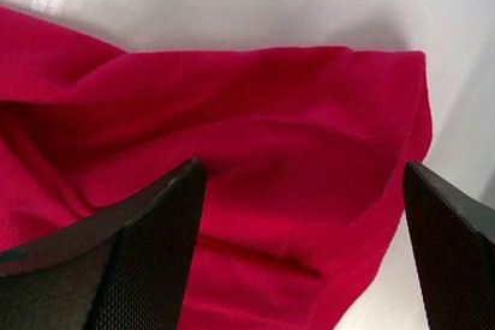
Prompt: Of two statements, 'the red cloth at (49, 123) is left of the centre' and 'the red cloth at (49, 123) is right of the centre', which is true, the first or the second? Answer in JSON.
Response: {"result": "the first"}

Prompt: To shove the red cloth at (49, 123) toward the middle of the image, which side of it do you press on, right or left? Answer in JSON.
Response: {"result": "left"}

